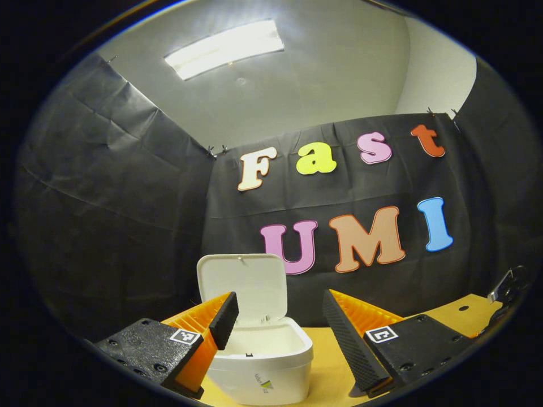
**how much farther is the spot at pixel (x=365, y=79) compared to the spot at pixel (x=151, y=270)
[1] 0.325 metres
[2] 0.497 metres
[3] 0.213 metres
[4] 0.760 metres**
[4]

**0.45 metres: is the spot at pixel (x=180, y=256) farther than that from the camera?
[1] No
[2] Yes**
[2]

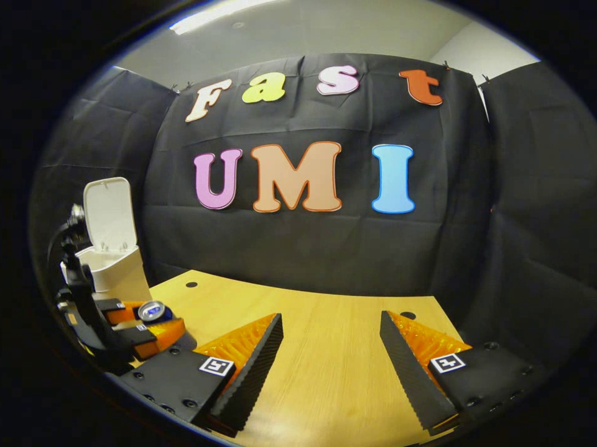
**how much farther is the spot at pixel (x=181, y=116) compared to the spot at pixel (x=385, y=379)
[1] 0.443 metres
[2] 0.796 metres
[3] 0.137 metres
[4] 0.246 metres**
[2]

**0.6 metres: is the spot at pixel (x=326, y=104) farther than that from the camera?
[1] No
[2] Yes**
[2]

